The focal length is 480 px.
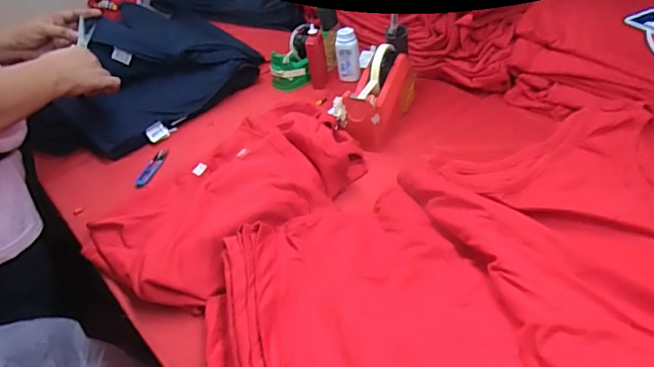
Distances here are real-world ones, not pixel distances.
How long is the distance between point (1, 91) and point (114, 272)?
28.6 centimetres

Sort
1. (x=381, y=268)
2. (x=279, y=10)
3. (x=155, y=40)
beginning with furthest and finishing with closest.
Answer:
(x=279, y=10) > (x=155, y=40) > (x=381, y=268)

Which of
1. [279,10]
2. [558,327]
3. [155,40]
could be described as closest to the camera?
[558,327]

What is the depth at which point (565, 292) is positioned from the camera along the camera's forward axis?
0.48 metres

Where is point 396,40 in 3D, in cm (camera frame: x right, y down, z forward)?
(12.2, -25.3, 84.1)

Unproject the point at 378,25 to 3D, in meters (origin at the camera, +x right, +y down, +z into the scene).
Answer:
(0.112, -0.346, 1.038)

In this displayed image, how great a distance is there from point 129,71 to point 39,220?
1.061 feet

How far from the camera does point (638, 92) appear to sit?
2.260 feet

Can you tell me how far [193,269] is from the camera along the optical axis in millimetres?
577

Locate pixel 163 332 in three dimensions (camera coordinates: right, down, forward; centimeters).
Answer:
(-19.0, 17.3, 55.2)

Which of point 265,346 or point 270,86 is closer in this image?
point 265,346

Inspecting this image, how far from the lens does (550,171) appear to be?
24.59 inches

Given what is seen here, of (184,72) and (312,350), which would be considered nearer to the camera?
(312,350)

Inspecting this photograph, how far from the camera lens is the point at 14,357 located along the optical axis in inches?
22.25

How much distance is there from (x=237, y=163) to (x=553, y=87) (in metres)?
0.52

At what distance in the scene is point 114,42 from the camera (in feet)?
3.07

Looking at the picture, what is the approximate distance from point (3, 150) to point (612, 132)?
89.3cm

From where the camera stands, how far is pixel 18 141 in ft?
2.55

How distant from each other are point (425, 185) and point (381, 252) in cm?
10.6

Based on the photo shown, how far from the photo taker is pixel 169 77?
0.94 m

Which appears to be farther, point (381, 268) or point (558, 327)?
point (381, 268)

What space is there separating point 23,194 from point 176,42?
44.1 centimetres

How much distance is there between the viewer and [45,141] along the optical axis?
954 mm
